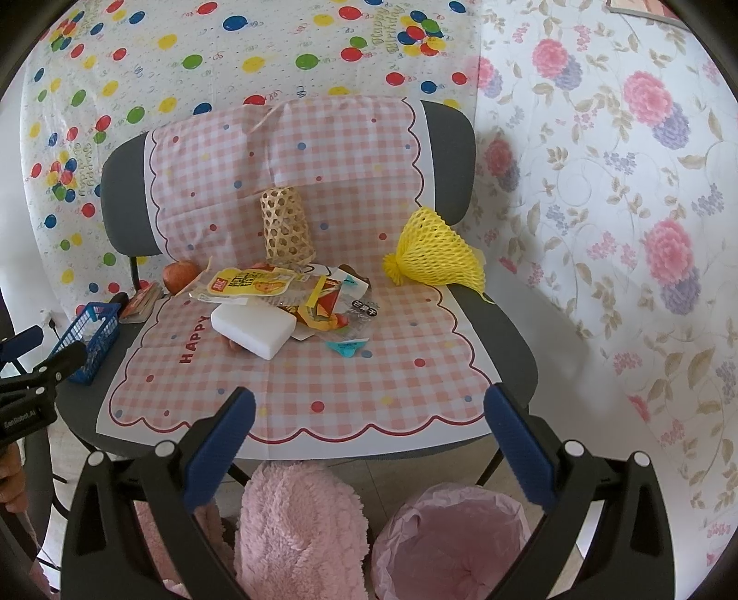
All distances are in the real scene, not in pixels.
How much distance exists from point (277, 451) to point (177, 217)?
18.45 inches

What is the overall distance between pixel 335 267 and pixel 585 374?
587 mm

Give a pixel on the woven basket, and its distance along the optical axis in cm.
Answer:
(284,226), 43.1 cm

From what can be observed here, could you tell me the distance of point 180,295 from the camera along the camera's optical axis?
0.49 meters

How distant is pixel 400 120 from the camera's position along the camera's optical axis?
443mm

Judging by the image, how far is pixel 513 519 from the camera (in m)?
0.34

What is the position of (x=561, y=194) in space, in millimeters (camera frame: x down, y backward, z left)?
(-247, -461, -409)

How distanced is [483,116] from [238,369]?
829 mm

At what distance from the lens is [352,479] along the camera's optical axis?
2.121 feet

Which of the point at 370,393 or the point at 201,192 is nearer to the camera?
the point at 370,393

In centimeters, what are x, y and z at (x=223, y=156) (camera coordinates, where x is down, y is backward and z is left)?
(-27.7, -40.5, 25.8)

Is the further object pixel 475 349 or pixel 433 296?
pixel 433 296

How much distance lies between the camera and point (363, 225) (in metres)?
0.53

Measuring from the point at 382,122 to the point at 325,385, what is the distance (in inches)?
18.06

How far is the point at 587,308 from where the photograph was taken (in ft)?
1.50

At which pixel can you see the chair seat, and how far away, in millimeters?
[512,342], 396 millimeters

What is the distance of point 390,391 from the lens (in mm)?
336

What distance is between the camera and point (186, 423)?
0.896 feet

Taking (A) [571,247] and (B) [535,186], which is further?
(B) [535,186]
